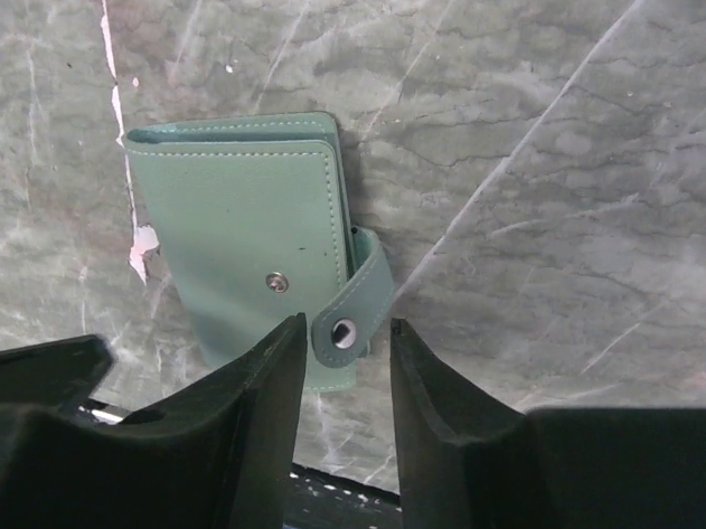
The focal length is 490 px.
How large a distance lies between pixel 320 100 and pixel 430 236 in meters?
0.059

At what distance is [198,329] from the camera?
205 mm

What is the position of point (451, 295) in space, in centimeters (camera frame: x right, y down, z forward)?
(3.7, 1.2, 18.3)

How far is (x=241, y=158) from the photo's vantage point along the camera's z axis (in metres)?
0.154

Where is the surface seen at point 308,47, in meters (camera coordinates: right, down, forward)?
(-0.013, -0.066, 0.147)

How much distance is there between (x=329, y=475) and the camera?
0.896 feet

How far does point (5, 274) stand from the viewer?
0.800ft

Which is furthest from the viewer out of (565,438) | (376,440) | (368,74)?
(376,440)

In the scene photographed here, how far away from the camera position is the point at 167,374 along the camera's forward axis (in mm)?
255

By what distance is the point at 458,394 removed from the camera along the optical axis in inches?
3.35

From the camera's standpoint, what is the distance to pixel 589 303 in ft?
0.558

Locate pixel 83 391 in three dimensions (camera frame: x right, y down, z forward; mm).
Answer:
(-77, 37, 140)

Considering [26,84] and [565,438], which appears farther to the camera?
[26,84]

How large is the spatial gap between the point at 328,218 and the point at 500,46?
2.85 inches

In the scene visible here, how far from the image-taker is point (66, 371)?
140 mm

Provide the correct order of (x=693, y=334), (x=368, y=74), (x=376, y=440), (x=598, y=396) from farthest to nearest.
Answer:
(x=376, y=440) > (x=598, y=396) > (x=693, y=334) > (x=368, y=74)

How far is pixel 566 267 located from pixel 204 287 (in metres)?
0.134

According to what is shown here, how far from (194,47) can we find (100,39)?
0.034 meters

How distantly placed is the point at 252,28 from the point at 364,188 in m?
0.061

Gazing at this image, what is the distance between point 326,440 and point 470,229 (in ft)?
0.477

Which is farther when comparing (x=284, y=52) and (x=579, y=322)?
(x=579, y=322)

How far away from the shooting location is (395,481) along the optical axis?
0.259 meters
